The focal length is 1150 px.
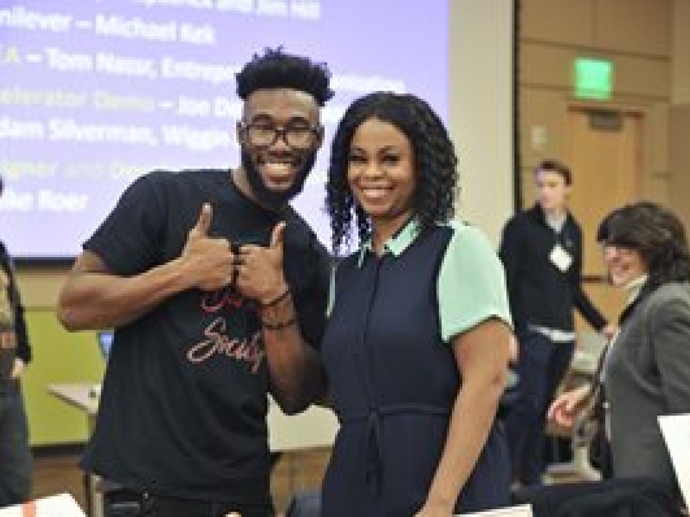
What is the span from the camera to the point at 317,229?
2.11 metres

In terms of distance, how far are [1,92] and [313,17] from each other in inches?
67.6

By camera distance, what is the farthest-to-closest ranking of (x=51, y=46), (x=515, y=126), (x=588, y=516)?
(x=515, y=126) > (x=51, y=46) > (x=588, y=516)

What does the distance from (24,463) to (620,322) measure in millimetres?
2257

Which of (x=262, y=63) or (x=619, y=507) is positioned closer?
(x=262, y=63)

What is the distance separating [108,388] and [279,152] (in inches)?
18.0

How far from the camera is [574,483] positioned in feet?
8.61

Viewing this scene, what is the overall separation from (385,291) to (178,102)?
3986 mm

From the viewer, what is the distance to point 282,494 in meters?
5.28

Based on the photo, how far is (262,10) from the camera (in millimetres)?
5748

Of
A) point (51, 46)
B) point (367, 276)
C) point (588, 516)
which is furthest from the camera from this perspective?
point (51, 46)

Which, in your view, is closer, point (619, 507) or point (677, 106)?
point (619, 507)

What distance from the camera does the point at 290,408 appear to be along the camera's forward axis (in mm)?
1870

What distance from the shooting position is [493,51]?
269 inches

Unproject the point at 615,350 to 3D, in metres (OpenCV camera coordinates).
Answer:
(0.65, 0.22, 2.75)

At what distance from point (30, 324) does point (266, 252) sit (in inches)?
148

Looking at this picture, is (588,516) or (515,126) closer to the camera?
(588,516)

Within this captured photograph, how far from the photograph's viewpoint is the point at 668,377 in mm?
2585

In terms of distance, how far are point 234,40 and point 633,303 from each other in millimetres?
3352

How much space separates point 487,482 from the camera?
1660 mm

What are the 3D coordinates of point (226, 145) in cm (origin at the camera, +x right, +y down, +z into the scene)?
(-57, -55, 551)

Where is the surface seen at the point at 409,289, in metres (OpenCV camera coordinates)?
(0.09, 0.04, 1.64)

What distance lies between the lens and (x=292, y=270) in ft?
6.07
